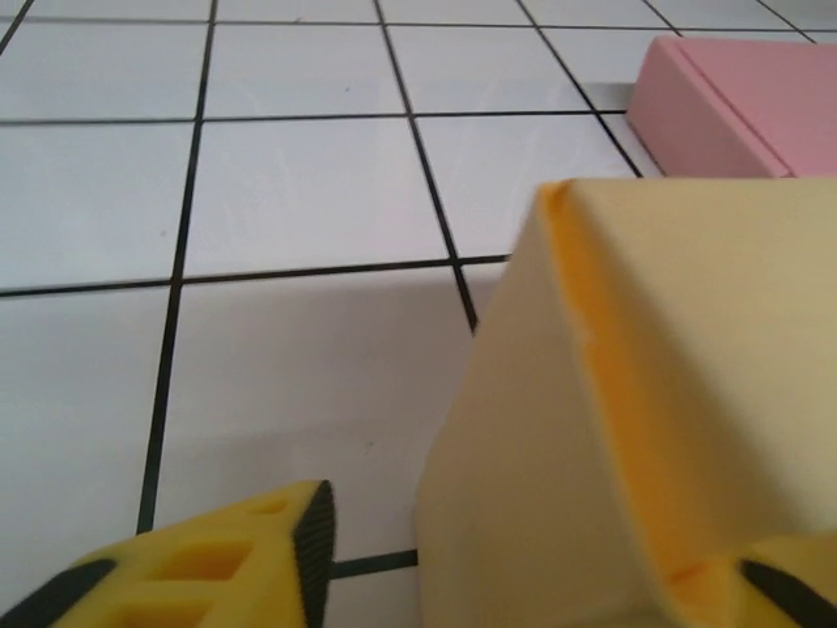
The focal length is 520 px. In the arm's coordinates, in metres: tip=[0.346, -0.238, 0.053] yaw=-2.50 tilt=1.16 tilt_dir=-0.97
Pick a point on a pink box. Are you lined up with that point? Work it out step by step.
Pink box: pixel (722, 107)
Where the gripper would land if it went straight down: (402, 570)
Gap right in the picture ≈ 0.120 m
Gap up in the picture ≈ 0.162 m
Picture right, in the arm's axes = (cos(yaw), sin(yaw)) = (cos(-2.50), sin(-2.50)) = (-0.801, -0.598)
Picture up, in the arm's axes = (-sin(yaw), cos(yaw)) = (0.598, -0.801)
Move = gap right * picture right + gap up * picture up = 0.120 * (-0.801, -0.598) + 0.162 * (0.598, -0.801) = (0.001, -0.202) m
New position = tip + move = (0.346, -0.238) + (0.001, -0.202) = (0.347, -0.440) m
Length of the move = sqrt(0.001^2 + (-0.202)^2) = 0.202 m
Lined up (within 0.02 m)? 0.202 >= 0.02, so no
